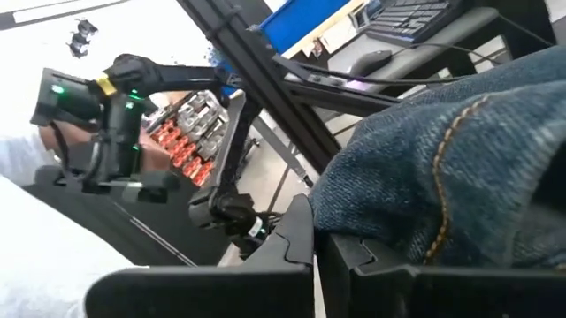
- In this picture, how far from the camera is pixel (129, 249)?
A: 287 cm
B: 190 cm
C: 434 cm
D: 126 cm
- B
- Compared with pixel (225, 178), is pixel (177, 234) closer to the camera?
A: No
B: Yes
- A
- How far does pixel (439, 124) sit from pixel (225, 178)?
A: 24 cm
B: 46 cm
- B
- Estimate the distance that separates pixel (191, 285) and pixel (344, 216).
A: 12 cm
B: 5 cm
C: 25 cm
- B
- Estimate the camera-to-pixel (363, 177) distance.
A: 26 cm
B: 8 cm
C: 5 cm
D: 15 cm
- B
